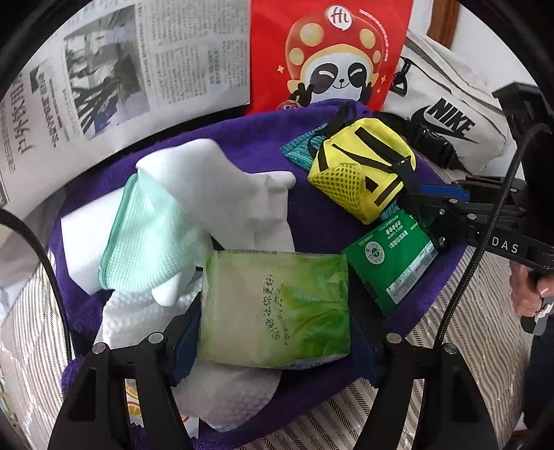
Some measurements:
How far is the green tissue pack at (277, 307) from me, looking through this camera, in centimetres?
9.2 cm from the camera.
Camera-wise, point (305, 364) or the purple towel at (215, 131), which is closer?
Looks like point (305, 364).
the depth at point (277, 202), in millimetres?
Somewhere near 132 mm.
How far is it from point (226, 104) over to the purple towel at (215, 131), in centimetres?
About 3.1 cm apart.
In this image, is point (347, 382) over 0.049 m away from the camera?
yes
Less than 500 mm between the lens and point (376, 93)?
yes
